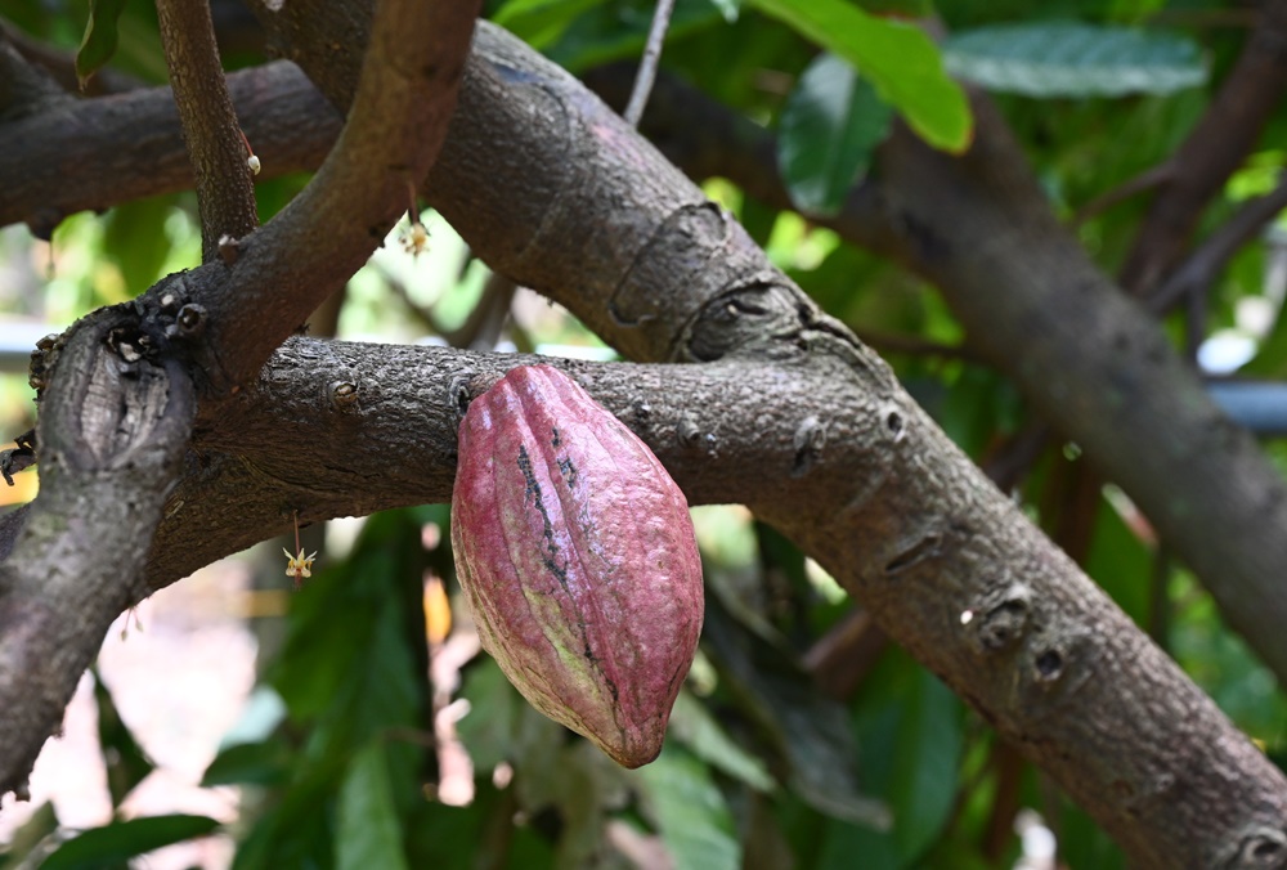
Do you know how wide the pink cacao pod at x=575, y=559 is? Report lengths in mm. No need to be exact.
Around 84 mm.
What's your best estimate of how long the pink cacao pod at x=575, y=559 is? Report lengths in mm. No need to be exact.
Around 148 mm.
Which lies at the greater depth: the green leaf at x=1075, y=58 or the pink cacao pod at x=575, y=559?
The green leaf.
